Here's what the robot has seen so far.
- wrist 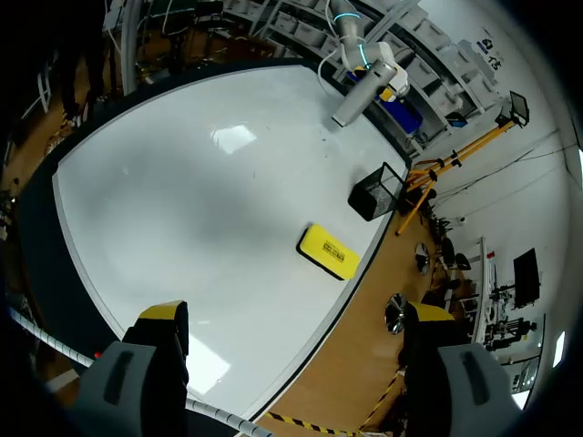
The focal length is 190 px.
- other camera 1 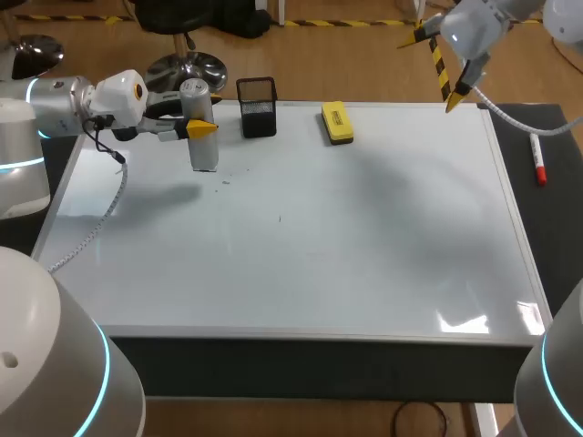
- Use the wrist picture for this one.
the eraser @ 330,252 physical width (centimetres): 5.4
